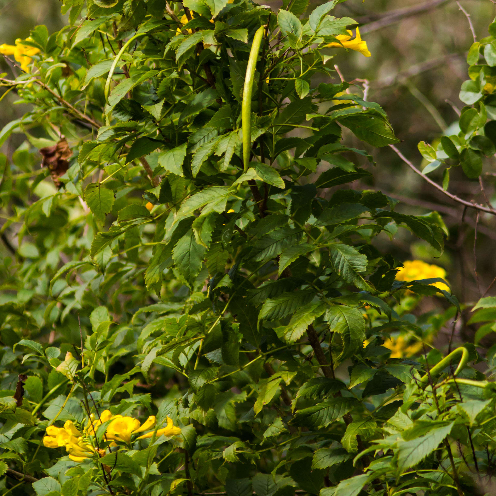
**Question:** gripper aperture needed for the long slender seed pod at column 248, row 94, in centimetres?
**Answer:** The long slender seed pod at column 248, row 94: about 0.7 centimetres.

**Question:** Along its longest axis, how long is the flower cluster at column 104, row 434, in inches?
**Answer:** About 5.4 inches, I think.

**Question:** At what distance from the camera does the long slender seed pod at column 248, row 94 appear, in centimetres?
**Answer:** 131.7 centimetres, roughly.

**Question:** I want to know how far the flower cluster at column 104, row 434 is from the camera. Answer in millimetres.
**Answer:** I'd say 1358 millimetres.

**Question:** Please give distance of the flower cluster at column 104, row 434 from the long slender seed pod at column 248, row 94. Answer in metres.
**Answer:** My estimate is 0.370 metres.

